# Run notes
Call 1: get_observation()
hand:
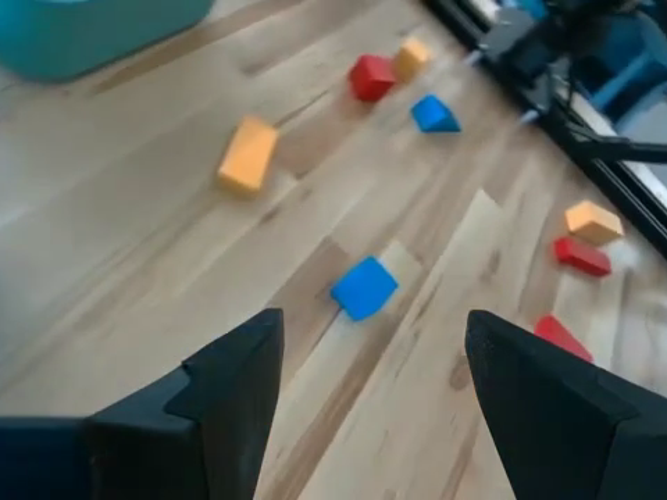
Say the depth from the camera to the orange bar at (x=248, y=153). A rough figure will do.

325 millimetres

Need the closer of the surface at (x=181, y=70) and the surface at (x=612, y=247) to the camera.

The surface at (x=181, y=70)

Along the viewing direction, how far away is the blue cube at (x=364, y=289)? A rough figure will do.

313 millimetres

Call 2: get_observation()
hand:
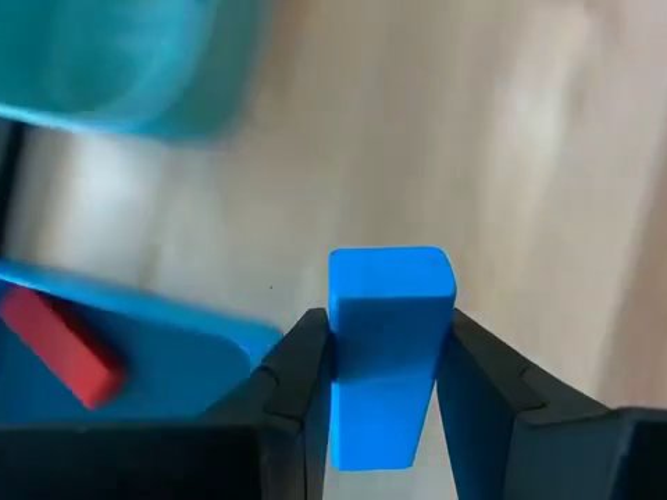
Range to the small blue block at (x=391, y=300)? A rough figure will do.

84 millimetres

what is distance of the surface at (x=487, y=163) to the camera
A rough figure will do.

207 millimetres

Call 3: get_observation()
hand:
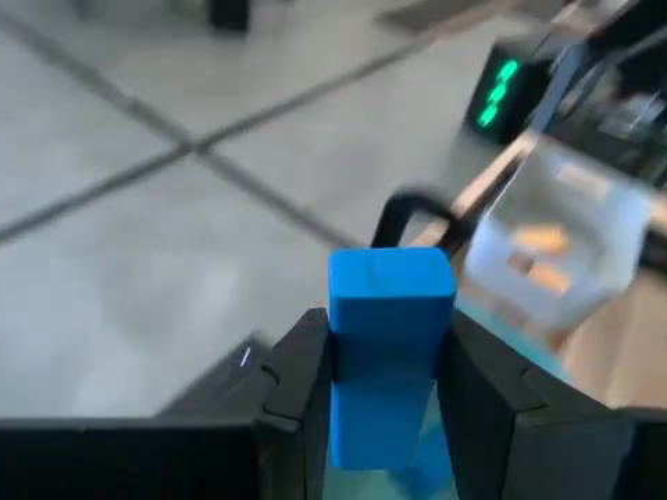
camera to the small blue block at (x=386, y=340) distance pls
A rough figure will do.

92 millimetres

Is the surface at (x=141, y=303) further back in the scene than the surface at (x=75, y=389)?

Yes

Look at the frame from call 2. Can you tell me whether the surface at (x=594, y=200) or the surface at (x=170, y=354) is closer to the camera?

The surface at (x=594, y=200)

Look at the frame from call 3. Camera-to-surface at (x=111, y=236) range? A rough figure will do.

1544 millimetres

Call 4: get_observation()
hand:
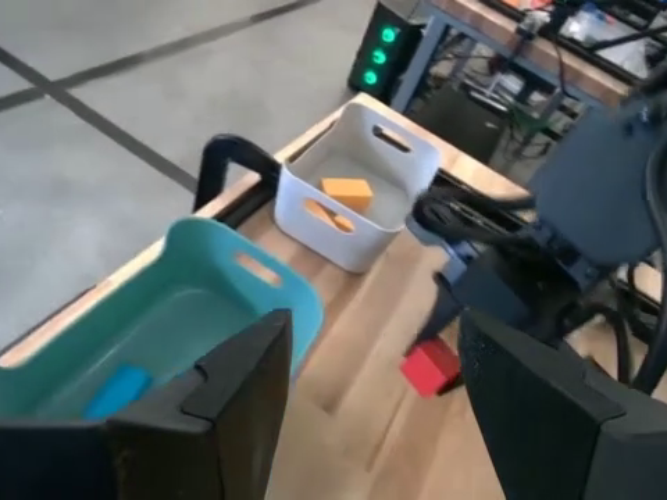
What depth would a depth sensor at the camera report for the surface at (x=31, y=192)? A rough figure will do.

1429 millimetres

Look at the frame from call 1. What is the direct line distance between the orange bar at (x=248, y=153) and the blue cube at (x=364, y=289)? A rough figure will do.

128 millimetres

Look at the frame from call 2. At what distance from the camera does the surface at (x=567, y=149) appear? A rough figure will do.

200 millimetres

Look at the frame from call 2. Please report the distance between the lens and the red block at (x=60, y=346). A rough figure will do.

232 millimetres

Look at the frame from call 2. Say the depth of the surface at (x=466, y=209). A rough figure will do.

209 millimetres

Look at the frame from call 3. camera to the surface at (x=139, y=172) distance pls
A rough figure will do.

1808 millimetres

